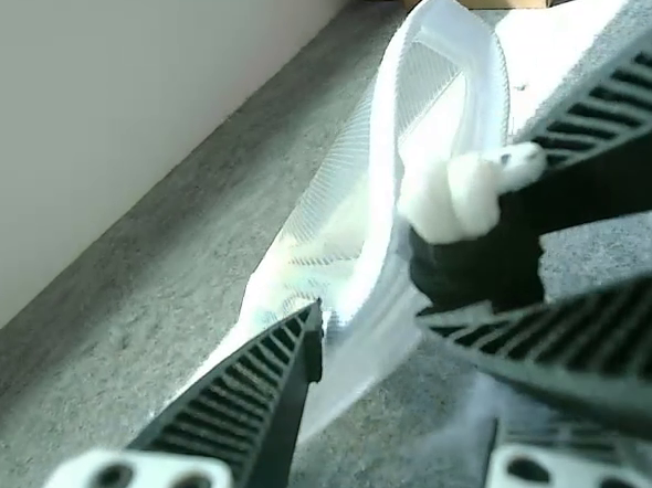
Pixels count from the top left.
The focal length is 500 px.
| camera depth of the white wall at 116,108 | 441 millimetres |
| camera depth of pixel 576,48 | 392 millimetres |
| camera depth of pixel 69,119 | 417 millimetres |
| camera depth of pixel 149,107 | 462 millimetres |
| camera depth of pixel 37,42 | 382 millimetres |
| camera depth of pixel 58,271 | 451 millimetres |
